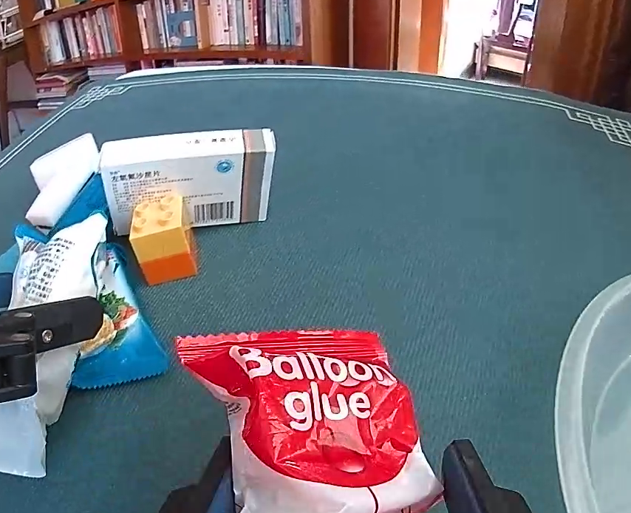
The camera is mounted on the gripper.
Question: How far away from the viewer does the surface at (131, 25) sit?
Answer: 58.6 inches

Question: Q: distance between the surface at (352, 450) and the surface at (401, 378)?
Answer: 4.5 inches

Question: what is distance between the surface at (40, 326) and the surface at (131, 25)
Answer: 68.3 inches

Question: Next: the surface at (511, 109) or the surface at (352, 450), which is closer to the camera?
Answer: the surface at (352, 450)

